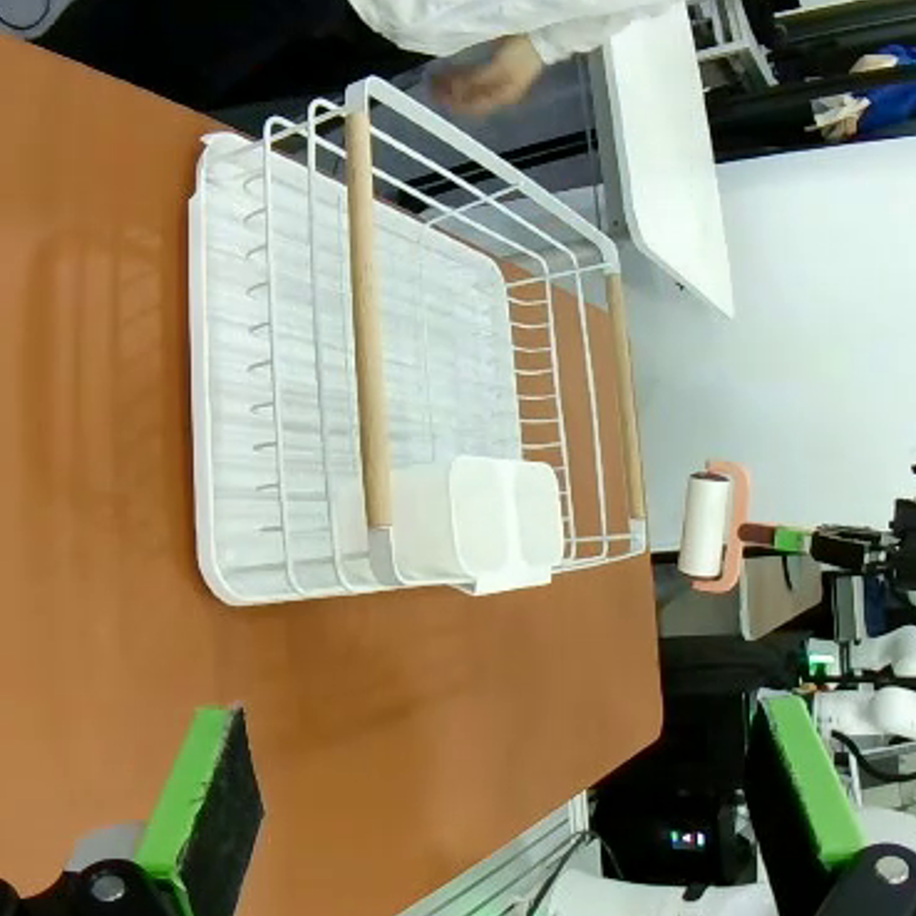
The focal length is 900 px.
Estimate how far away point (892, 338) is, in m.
2.149
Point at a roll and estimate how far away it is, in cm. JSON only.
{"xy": [703, 534], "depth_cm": 90.8}
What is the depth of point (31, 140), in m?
0.440
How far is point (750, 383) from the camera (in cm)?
231.8
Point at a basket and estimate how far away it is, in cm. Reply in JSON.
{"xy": [405, 314], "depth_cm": 77.0}
